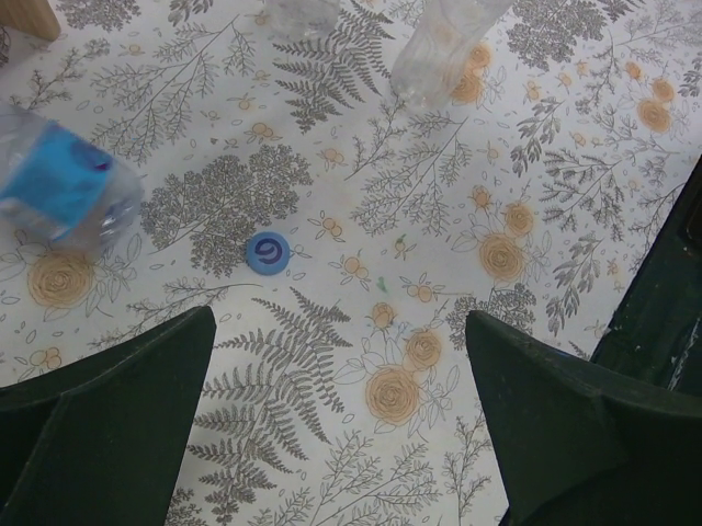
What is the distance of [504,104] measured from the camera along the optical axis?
0.404 meters

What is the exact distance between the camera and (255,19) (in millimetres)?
371

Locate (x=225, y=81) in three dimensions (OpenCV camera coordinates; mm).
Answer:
(-95, -151, 348)

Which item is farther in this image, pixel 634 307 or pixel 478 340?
pixel 634 307

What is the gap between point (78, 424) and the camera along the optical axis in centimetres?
7.6

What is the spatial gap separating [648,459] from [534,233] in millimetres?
338

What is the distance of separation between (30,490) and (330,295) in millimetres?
255

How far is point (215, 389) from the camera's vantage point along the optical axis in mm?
282

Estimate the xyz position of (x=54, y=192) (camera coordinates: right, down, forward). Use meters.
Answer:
(-0.150, -0.039, 0.222)

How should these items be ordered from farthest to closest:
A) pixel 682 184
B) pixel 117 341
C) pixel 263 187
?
pixel 682 184, pixel 263 187, pixel 117 341

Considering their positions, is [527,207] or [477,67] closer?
[527,207]

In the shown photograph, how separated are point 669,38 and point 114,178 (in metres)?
0.596

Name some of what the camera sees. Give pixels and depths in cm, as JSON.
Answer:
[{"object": "loose blue bottle cap", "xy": [268, 252], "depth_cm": 30.5}, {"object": "labelled bottle", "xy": [60, 186], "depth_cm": 22.1}]

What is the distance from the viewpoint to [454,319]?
0.332 m

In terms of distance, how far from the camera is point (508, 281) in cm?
35.2

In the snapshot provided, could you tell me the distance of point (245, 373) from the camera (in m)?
0.289

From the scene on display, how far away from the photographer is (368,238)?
336 millimetres

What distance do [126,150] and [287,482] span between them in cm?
25.9
